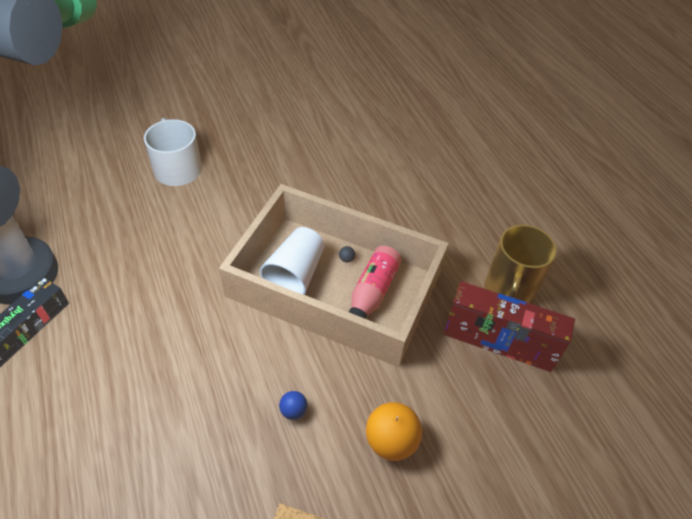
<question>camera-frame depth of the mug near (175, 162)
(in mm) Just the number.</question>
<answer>1078</answer>
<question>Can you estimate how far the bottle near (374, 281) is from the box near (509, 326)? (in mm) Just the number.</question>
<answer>212</answer>
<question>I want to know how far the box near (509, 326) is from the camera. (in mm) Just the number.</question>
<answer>868</answer>
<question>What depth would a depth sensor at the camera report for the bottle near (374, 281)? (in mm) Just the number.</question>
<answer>943</answer>
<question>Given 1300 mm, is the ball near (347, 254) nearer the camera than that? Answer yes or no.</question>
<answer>Yes.</answer>
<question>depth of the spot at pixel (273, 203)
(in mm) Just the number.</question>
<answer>1003</answer>
